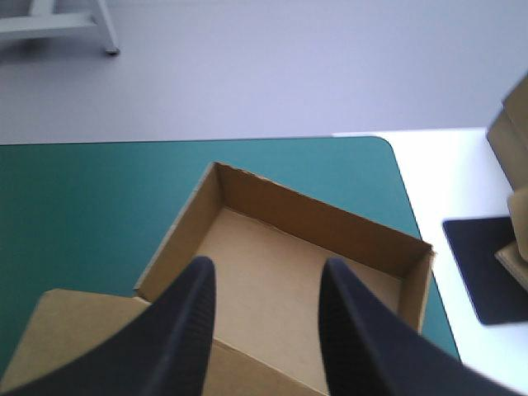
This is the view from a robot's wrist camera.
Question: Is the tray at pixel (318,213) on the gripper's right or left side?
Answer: Right.

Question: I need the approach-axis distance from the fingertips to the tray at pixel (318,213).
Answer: 366 mm.

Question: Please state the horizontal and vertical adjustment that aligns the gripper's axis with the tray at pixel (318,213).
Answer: Right by 67 mm; down by 151 mm.

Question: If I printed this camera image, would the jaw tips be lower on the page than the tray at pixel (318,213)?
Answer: Yes.

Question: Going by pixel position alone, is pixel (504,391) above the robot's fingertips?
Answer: No.

